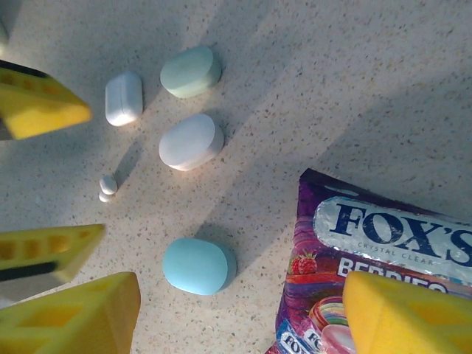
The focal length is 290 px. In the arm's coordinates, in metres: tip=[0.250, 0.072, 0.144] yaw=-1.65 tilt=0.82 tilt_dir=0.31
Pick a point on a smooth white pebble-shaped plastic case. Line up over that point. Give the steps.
Smooth white pebble-shaped plastic case: at (192, 141)
Going straight down, the gripper lands at: (301, 275)
Offset right in the picture: about -0.086 m
Offset up in the picture: about 0.109 m
Picture right, in the arm's axes = (cos(yaw), sin(yaw)) = (cos(-1.65), sin(-1.65)) = (-0.079, -0.997)
Picture up, in the arm's axes = (-sin(yaw), cos(yaw)) = (0.997, -0.079)
Move = offset right * picture right + offset up * picture up = -0.086 * (-0.079, -0.997) + 0.109 * (0.997, -0.079) = (0.115, 0.077) m
Target = tip + move = (0.250, 0.072) + (0.115, 0.077) = (0.365, 0.149) m
Distance to move = sqrt(0.115^2 + 0.077^2) = 0.138 m
Already lined up (within 0.02 m)? 0.138 >= 0.02, so no
